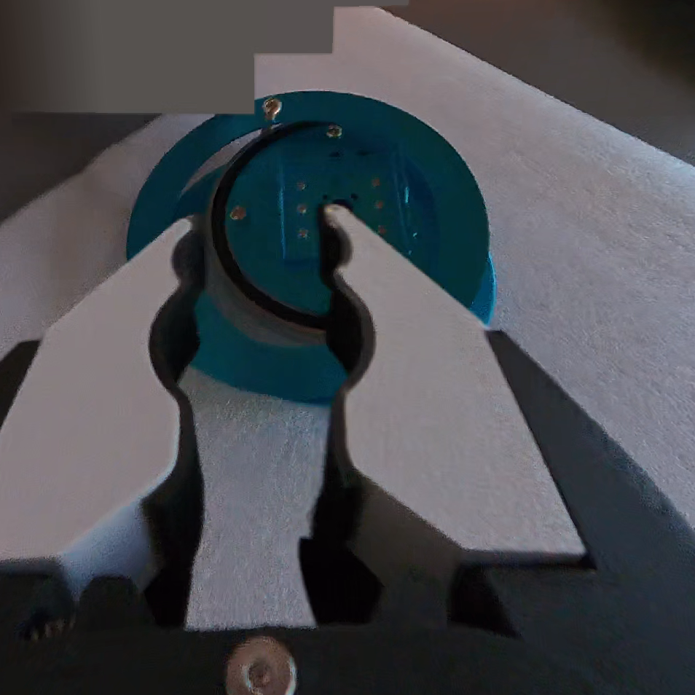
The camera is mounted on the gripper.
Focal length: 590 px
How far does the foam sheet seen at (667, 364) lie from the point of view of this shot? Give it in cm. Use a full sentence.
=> Seen from the camera, the foam sheet seen at (667, 364) lies at a depth of 21.6 cm.
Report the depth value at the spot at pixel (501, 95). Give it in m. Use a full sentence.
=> In this image, the depth of the spot at pixel (501, 95) is roughly 0.267 m.
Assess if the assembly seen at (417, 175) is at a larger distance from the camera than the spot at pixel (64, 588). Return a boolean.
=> True
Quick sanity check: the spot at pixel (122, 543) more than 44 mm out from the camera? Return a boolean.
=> True
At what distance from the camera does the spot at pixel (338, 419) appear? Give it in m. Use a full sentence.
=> The camera is separated from the spot at pixel (338, 419) by 0.082 m.
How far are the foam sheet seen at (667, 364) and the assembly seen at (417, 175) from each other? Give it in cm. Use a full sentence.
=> The Euclidean distance from the foam sheet seen at (667, 364) to the assembly seen at (417, 175) measures 10.5 cm.
